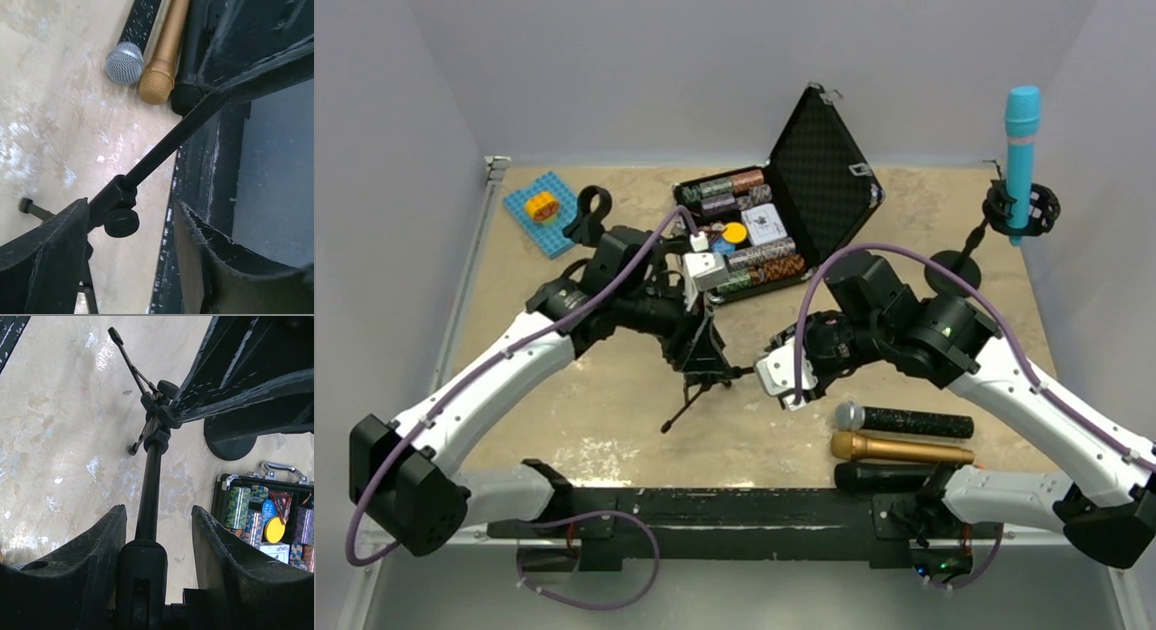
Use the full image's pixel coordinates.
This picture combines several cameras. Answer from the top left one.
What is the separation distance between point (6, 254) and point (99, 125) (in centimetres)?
30.5

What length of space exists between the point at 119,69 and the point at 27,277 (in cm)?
33.0

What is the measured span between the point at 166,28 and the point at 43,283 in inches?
16.35

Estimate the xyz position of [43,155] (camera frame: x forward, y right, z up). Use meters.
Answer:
(0.331, -0.136, 0.001)

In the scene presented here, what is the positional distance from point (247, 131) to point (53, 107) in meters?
0.313

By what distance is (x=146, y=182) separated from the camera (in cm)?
38.6

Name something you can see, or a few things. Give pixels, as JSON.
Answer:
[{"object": "pole", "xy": [158, 147]}]

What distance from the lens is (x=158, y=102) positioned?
0.394 m

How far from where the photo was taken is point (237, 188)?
17.66 inches

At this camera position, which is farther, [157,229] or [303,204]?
[303,204]

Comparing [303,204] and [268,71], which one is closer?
[268,71]

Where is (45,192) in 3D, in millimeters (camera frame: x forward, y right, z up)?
(324, -132, -41)

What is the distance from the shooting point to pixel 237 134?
0.471 meters

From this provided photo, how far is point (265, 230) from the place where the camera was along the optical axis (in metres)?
0.458

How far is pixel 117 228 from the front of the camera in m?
0.168

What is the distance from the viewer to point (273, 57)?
0.431 feet

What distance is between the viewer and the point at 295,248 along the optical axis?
0.481 meters

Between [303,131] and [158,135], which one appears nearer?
[158,135]
